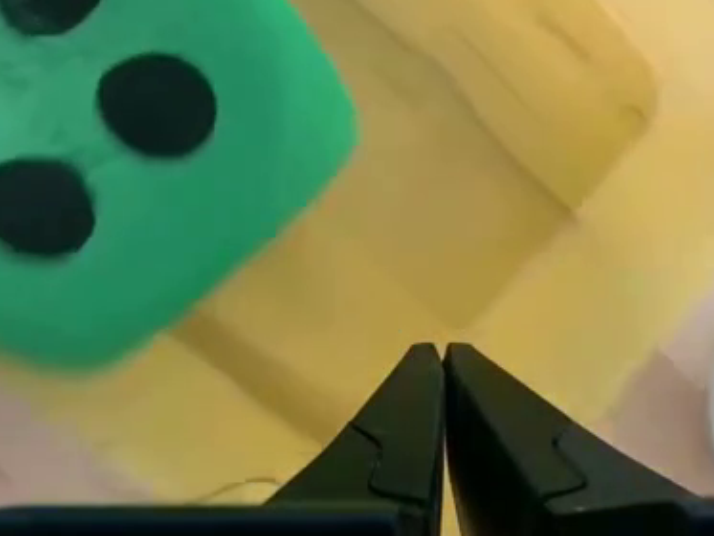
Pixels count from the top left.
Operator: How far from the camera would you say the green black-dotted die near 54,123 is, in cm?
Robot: 10.1
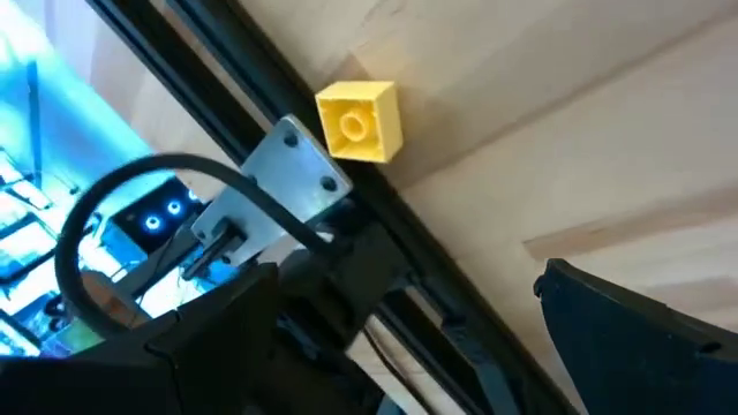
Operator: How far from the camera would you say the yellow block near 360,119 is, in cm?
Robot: 16.6
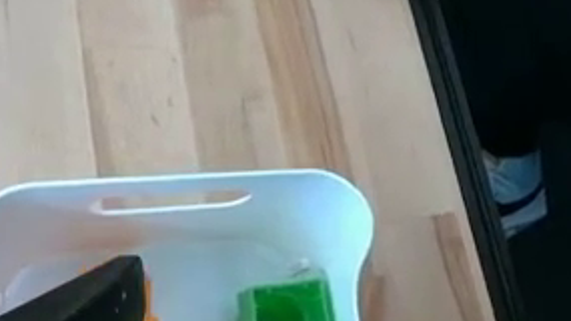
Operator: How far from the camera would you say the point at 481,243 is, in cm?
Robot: 34.4
